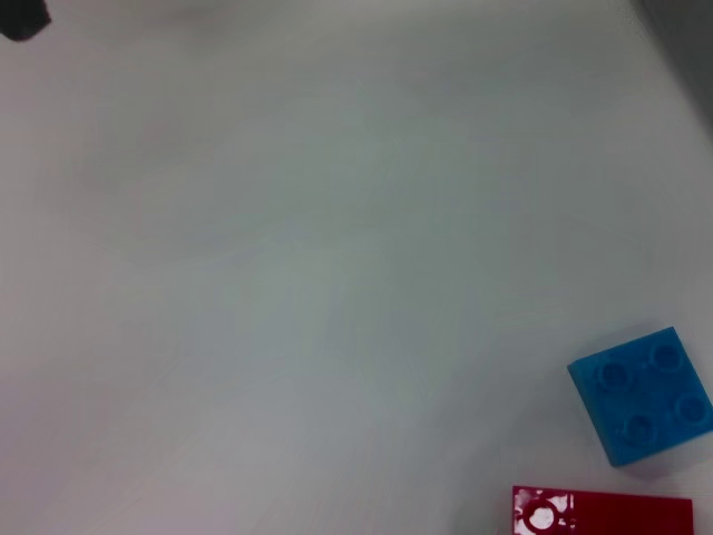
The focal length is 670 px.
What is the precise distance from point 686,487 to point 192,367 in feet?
0.502

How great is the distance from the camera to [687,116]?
0.763ft

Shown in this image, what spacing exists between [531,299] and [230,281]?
0.322 ft

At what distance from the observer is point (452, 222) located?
8.87 inches

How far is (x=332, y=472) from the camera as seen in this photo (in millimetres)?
204

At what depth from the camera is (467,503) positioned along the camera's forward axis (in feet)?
0.655

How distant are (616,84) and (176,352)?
0.175 metres

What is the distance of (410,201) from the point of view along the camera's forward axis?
0.228m

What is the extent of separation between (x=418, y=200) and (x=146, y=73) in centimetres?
11.0

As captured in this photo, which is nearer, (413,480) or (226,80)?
(413,480)

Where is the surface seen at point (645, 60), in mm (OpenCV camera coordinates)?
(99, -73, 239)

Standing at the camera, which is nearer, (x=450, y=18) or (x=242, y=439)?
(x=242, y=439)

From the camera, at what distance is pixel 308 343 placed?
0.215m

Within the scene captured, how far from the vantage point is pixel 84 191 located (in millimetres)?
234

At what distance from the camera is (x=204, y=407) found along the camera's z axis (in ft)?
0.691

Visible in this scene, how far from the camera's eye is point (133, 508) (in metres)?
0.203

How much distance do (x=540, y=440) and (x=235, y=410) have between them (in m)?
0.093

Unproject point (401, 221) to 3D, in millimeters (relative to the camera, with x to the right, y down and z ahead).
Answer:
(13, -16, 226)

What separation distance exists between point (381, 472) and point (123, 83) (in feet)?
0.537

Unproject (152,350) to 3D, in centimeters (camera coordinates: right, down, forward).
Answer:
(-6.8, 2.6, 21.7)
